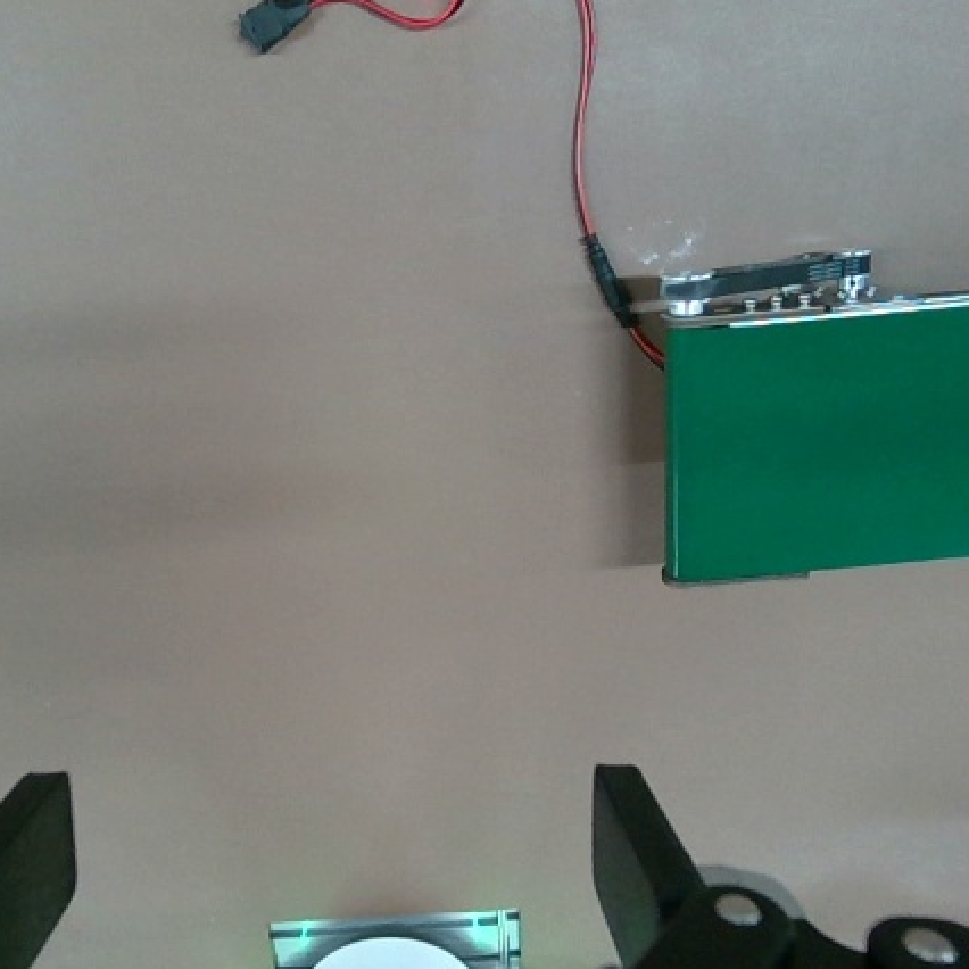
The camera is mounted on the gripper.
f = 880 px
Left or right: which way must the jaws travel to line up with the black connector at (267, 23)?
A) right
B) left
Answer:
B
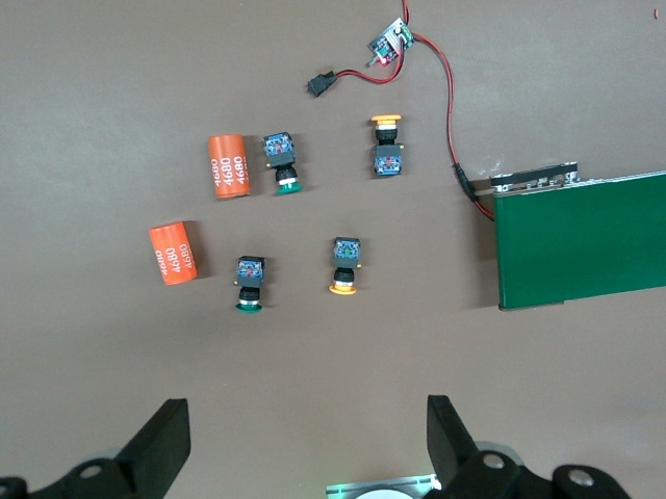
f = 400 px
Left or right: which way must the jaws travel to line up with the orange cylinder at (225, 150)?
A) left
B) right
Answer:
A
